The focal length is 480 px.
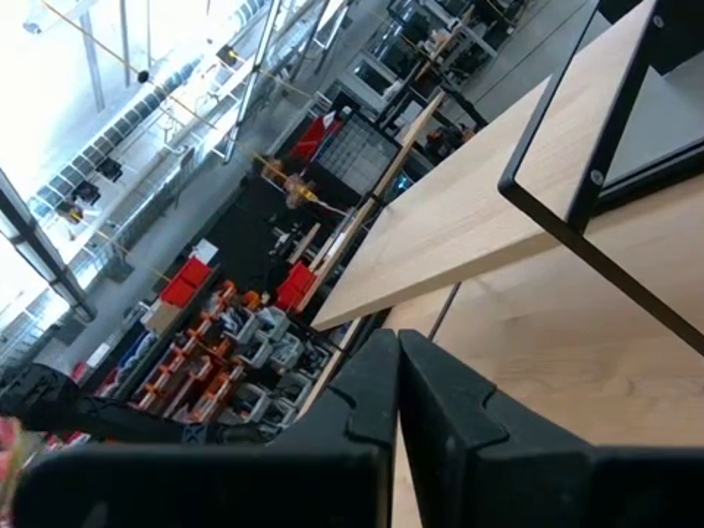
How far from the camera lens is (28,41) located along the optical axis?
2.50 m

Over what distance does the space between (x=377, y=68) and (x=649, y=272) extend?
3755mm

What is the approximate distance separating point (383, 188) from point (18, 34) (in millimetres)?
2037

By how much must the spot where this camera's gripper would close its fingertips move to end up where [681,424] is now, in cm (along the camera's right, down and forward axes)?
(18.1, 7.4, 16.5)

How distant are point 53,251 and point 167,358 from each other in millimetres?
1615

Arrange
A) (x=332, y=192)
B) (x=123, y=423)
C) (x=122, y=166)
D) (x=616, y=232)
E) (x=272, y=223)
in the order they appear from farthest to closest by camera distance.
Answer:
(x=272, y=223) → (x=122, y=166) → (x=332, y=192) → (x=123, y=423) → (x=616, y=232)

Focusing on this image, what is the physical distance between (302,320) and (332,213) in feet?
2.28

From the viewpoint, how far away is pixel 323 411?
0.07 meters

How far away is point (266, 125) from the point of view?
13.020ft

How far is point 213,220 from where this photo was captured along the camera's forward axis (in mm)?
3844

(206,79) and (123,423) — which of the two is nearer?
(123,423)

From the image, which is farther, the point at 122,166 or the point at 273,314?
the point at 122,166

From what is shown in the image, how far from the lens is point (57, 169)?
10.275 feet

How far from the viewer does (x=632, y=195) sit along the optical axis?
0.46 meters

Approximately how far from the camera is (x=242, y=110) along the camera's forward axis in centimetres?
379.5

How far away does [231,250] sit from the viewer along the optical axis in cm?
384.8

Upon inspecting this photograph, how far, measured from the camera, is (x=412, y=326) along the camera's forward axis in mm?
731

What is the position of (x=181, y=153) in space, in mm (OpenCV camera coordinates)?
(-1316, -853, 3661)

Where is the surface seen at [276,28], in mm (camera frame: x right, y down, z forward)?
(-612, -1907, 3855)

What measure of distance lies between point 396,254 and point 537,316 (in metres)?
0.15

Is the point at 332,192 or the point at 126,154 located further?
the point at 126,154

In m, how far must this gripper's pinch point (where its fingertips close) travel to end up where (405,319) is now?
0.68

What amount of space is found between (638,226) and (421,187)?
21.6cm

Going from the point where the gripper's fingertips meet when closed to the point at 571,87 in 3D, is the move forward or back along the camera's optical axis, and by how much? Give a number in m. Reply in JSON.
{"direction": "forward", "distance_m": 0.213}

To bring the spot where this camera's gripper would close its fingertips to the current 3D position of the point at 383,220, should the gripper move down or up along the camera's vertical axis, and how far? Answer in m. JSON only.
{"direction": "up", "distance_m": 0.074}

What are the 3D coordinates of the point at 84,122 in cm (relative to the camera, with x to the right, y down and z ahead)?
(-185.9, -98.3, 327.9)

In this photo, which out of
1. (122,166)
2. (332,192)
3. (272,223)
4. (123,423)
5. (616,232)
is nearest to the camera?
(616,232)
